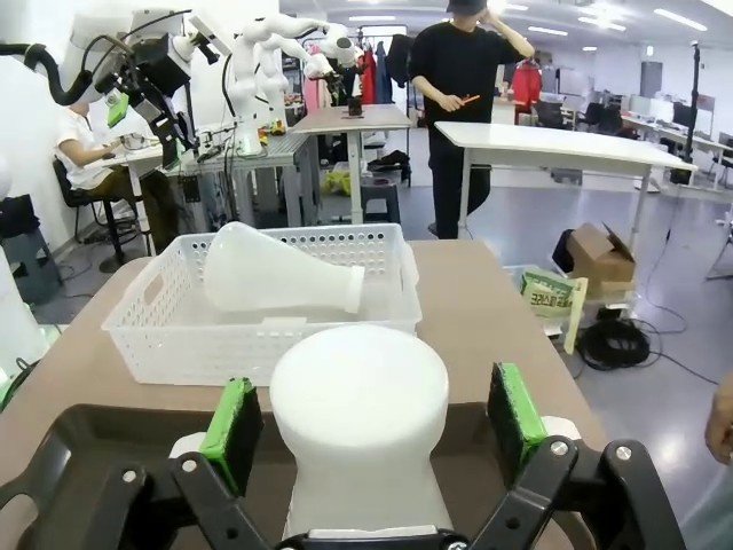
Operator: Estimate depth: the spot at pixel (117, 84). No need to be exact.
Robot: 34 cm
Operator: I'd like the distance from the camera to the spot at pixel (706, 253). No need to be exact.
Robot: 252 cm
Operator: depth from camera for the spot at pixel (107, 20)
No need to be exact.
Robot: 39 cm
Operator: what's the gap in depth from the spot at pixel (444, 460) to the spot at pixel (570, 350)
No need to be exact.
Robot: 125 cm
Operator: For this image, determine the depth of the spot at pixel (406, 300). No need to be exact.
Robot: 40 cm
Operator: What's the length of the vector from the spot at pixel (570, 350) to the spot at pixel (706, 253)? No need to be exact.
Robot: 218 cm
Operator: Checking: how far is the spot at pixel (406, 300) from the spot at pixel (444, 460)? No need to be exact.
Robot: 17 cm
